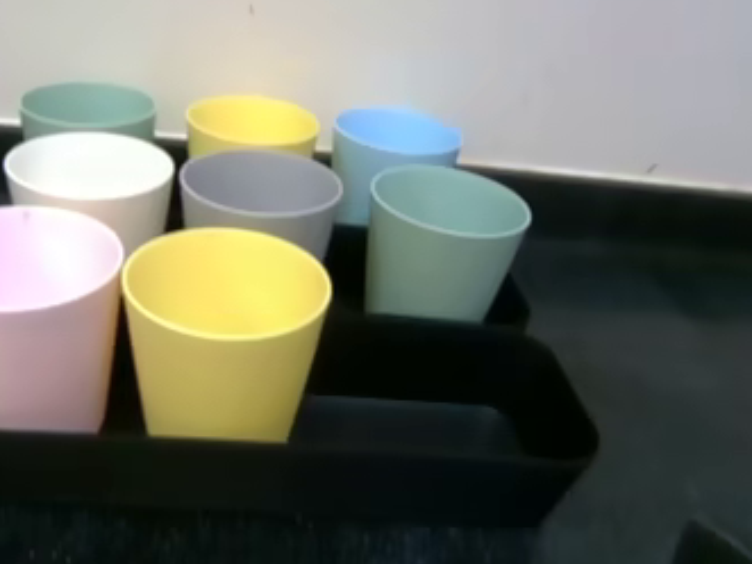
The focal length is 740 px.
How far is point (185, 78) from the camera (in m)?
0.481
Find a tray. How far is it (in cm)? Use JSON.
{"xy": [441, 430], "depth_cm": 35.6}
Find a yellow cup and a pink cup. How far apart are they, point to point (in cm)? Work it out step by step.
Yellow cup: at (223, 285), depth ≈ 31.7 cm
Pink cup: at (12, 269), depth ≈ 30.6 cm
Gap in the image plane ≈ 8.7 cm
Depth gap = 31.7 − 30.6 = 1.1 cm
Total distance = √(gap in the image plane² + depth gap²) = √(8.7² + 1.1²) = 8.8 cm
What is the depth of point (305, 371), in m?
0.282
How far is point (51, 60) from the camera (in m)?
0.479
